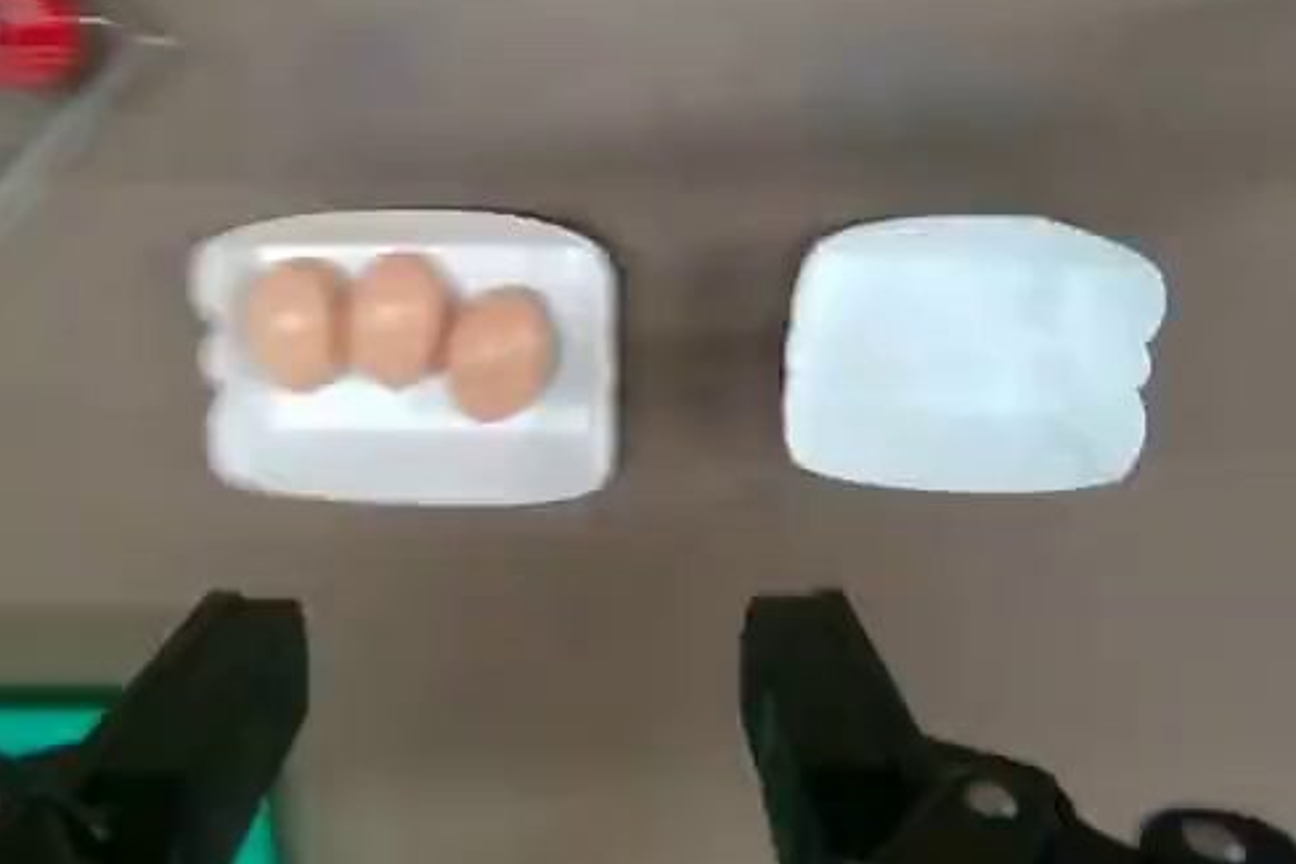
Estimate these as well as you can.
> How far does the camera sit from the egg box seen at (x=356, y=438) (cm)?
45.4 centimetres
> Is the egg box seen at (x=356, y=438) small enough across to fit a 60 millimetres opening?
No
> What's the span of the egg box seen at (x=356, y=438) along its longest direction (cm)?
18.6 centimetres
